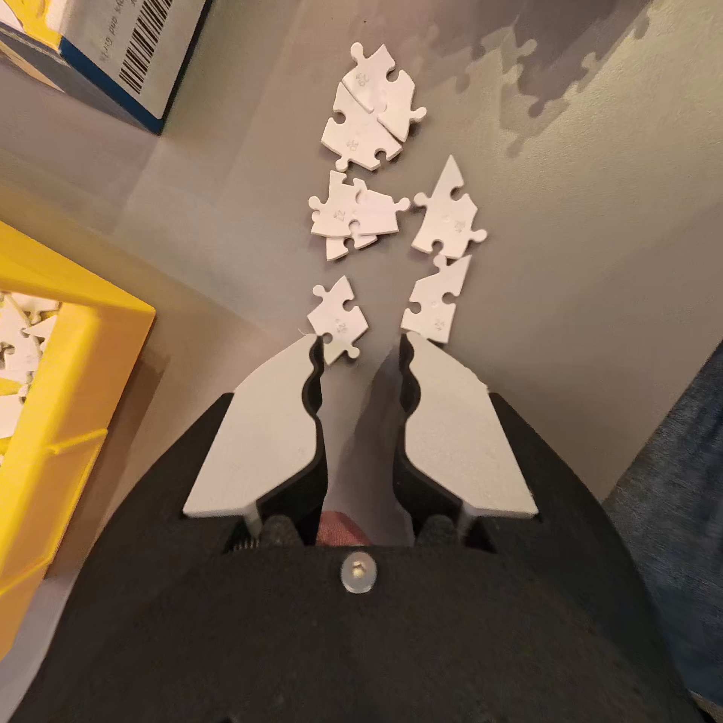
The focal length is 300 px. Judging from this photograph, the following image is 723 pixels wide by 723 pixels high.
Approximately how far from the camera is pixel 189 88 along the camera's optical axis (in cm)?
14.9

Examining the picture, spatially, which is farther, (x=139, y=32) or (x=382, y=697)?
(x=139, y=32)

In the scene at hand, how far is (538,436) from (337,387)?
0.317 ft

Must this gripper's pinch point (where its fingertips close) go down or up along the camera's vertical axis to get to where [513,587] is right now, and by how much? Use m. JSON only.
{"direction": "down", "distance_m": 0.045}

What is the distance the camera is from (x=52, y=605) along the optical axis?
0.626 ft

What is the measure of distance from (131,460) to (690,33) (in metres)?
0.328

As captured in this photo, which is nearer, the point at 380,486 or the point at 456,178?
the point at 456,178

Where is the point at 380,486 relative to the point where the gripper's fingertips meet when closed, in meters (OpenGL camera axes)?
(0.009, -0.075, -0.014)

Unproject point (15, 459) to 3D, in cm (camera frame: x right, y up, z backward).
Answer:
(-13.5, -3.8, -11.9)

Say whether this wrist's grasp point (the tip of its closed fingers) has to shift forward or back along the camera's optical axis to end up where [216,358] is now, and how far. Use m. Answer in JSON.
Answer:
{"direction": "forward", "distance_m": 0.018}

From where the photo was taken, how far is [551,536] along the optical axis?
57mm

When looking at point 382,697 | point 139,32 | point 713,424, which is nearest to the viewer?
point 382,697

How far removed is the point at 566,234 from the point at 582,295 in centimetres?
2.8

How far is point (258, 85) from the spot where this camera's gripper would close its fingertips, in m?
0.131

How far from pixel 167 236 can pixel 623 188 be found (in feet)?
0.709

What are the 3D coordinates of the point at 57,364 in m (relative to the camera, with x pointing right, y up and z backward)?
(-0.113, -0.001, -0.113)

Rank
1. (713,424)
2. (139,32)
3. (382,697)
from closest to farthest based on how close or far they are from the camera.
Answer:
1. (382,697)
2. (139,32)
3. (713,424)

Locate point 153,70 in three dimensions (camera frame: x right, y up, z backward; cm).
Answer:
(-9.3, 13.0, -13.5)

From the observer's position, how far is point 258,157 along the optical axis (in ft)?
0.487

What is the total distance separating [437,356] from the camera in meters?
0.109

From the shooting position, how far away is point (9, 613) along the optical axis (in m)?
0.146

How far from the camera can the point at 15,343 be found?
165 millimetres

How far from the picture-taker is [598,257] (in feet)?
0.443

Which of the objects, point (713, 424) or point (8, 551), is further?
point (713, 424)

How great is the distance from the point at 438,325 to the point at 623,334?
0.082m

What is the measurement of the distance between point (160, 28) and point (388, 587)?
215 mm

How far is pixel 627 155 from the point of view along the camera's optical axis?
13.0 cm
